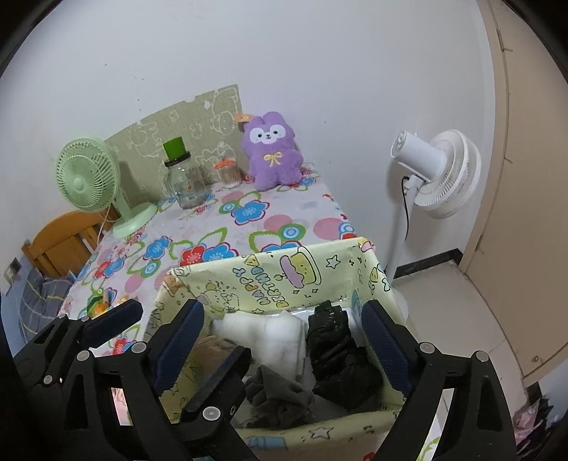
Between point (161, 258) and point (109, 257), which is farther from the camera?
point (109, 257)

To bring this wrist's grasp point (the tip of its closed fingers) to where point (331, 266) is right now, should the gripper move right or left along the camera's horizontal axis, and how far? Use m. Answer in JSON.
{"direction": "right", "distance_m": 0.043}

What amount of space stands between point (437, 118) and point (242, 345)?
88.2 cm

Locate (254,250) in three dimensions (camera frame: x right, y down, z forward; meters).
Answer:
(-0.045, 0.012, 0.353)

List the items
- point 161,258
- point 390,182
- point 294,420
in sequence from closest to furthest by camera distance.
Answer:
point 294,420 → point 161,258 → point 390,182

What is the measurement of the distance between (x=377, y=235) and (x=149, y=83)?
3.235 ft

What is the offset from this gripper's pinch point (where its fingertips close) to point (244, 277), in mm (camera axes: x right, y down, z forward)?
(-36, -5, 67)

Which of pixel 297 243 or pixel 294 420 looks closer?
pixel 294 420

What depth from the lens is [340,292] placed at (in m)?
0.214

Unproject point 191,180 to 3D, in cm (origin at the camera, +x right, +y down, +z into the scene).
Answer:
(-22.5, -15.4, 49.4)

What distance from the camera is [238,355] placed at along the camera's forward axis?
87mm

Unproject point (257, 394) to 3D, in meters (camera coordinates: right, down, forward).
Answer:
(-0.018, 0.110, 0.130)

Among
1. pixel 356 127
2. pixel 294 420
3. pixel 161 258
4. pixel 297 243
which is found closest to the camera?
pixel 294 420

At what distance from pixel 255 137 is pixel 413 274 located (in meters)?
1.093

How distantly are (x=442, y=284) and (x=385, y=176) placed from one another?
76.6 centimetres

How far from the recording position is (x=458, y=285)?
0.932 m

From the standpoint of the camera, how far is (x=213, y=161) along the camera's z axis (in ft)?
1.976

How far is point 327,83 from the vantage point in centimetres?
48.8

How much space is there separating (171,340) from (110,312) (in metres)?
0.080

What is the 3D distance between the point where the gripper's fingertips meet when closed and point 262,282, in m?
0.076

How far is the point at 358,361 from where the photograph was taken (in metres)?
0.151

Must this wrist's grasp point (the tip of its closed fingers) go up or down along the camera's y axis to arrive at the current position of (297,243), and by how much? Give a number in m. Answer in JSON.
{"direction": "up", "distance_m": 0.036}

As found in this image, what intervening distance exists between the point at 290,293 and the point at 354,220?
0.649m

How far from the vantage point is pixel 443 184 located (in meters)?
0.449

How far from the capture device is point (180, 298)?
0.631ft

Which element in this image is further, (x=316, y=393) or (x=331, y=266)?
(x=331, y=266)

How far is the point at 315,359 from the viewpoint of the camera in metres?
0.170
